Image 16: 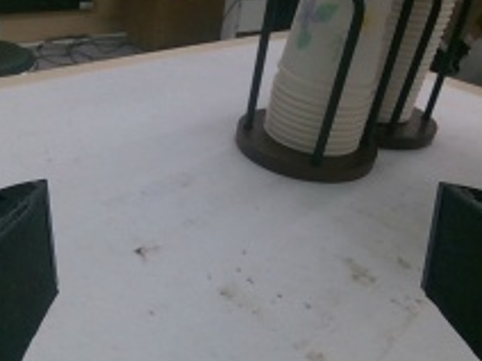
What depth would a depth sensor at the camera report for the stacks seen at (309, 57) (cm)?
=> 33.1cm
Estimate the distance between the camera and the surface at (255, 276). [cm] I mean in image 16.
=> 25.1cm
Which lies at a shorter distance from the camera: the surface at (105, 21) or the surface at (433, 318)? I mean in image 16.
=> the surface at (433, 318)
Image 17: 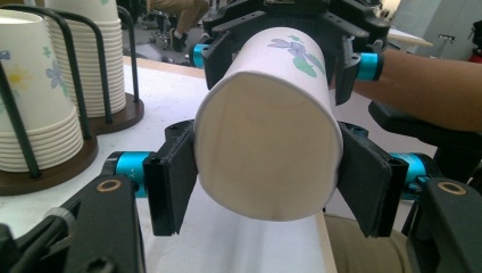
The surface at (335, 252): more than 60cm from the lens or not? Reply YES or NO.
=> NO
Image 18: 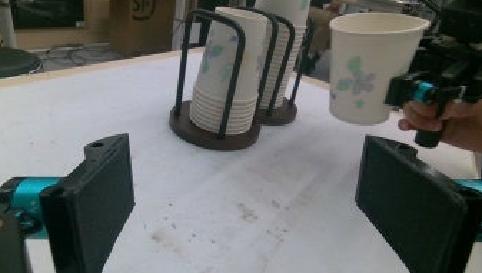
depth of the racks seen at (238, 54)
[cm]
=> 28.3cm
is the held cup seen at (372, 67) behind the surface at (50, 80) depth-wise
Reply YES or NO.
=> NO
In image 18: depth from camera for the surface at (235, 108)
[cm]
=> 32.2cm
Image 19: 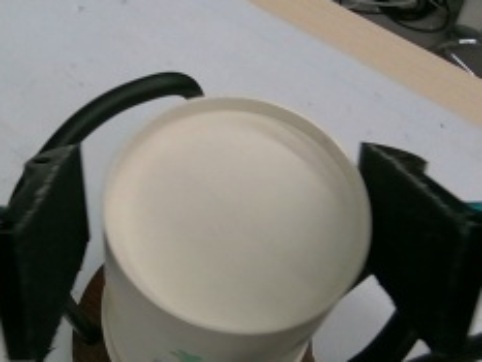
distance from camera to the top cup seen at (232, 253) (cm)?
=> 8.6cm
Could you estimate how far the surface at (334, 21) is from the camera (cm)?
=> 37.4cm
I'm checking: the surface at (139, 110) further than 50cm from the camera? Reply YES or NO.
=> NO
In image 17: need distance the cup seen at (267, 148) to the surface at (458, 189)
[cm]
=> 5.4cm
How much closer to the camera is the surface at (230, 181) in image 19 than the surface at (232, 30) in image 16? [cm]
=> 266.3cm
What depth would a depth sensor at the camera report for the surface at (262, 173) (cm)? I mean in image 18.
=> 30.7cm
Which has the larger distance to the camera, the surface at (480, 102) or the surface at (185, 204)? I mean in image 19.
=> the surface at (480, 102)
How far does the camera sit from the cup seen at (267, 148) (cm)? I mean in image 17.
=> 8.9cm
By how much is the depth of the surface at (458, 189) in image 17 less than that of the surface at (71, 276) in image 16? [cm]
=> 16.3cm
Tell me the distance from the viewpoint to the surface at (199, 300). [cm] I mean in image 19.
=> 8.1cm
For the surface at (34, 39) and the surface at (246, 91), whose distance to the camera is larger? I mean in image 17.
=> the surface at (34, 39)
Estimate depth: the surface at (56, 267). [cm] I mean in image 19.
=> 8.2cm
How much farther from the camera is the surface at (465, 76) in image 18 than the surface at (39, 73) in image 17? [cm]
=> 8.7cm
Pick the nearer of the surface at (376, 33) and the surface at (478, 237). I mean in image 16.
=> the surface at (478, 237)
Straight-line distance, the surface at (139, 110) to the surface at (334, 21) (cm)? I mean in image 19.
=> 18.7cm
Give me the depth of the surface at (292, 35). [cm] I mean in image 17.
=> 11.1cm
